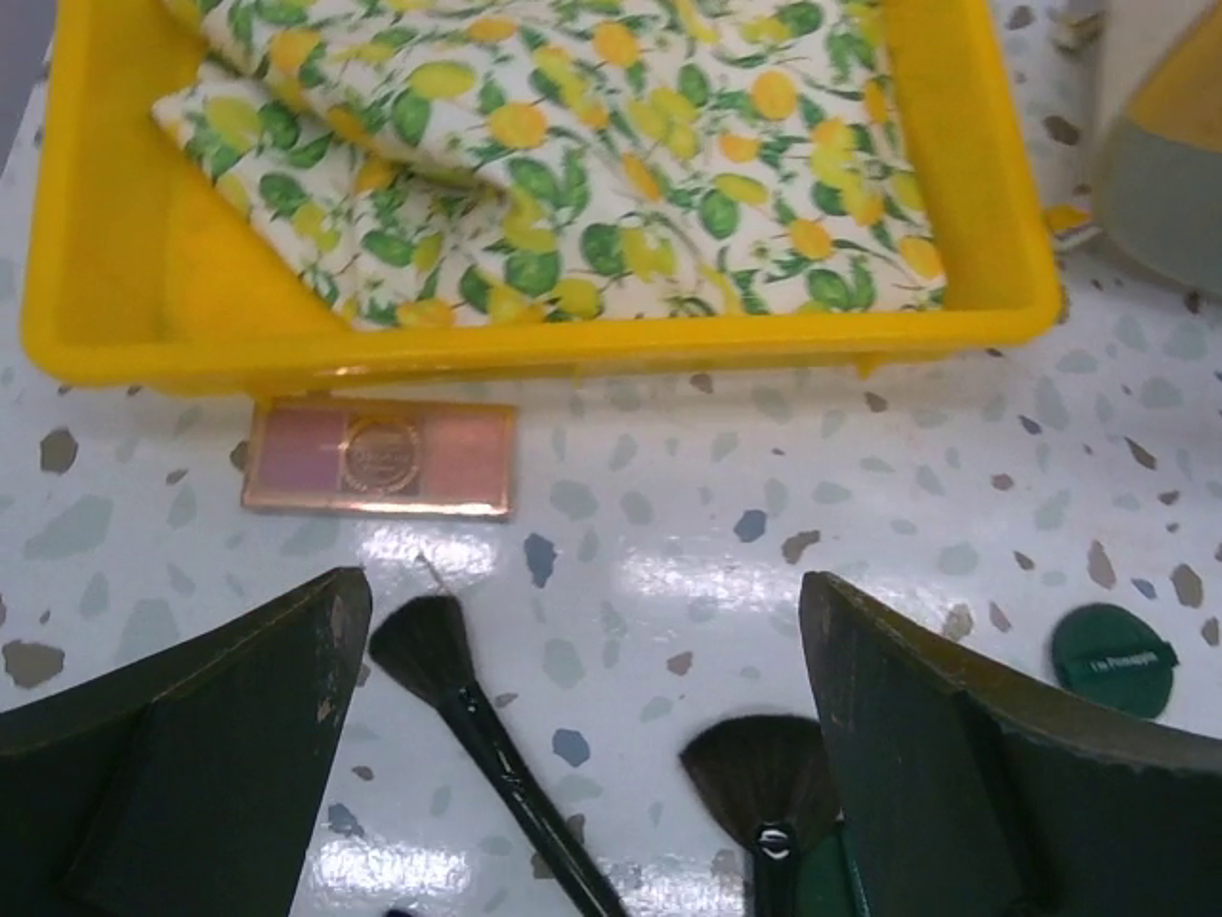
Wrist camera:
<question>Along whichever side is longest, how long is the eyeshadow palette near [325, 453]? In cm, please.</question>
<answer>10.5</answer>
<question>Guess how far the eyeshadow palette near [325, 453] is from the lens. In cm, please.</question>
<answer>29.9</answer>
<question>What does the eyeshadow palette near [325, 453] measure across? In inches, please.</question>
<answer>1.8</answer>
